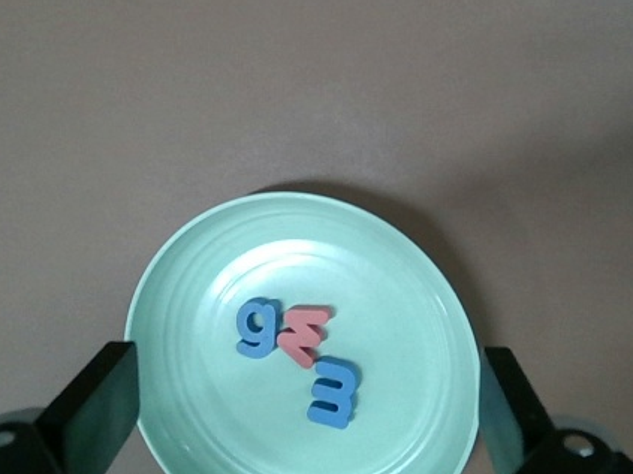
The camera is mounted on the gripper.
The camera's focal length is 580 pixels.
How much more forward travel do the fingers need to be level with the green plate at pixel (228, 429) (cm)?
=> 16.9 centimeters
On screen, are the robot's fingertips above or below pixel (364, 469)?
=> above
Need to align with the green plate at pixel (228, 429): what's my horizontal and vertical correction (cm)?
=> 6.1 centimeters to the left; 11.6 centimeters down
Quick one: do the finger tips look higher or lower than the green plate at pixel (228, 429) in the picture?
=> higher
